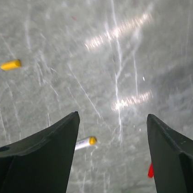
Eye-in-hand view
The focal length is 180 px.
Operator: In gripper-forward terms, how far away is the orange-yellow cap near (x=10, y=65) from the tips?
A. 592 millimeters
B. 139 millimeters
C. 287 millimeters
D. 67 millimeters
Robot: B.
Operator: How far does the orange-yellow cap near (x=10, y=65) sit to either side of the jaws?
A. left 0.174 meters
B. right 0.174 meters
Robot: A.
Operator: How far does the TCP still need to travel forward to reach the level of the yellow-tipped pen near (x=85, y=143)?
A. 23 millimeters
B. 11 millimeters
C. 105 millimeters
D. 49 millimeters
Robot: D.
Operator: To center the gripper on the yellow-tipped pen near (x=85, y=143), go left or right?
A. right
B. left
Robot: B.
